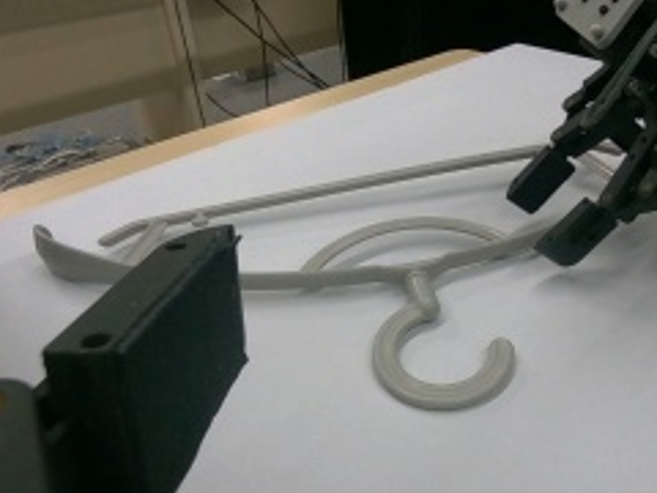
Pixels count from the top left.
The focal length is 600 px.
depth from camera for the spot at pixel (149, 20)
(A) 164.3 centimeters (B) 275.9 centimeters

(A) 164.3 centimeters

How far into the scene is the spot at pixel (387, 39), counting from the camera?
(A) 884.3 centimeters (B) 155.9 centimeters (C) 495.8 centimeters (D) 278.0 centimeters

(B) 155.9 centimeters

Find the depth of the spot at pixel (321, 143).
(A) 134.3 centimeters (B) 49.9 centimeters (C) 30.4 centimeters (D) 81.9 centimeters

(B) 49.9 centimeters

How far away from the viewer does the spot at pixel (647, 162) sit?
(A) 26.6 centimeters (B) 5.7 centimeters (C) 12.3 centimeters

(A) 26.6 centimeters

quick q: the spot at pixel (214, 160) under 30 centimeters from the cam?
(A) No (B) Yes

(A) No

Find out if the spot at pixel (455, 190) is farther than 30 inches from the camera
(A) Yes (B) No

(B) No

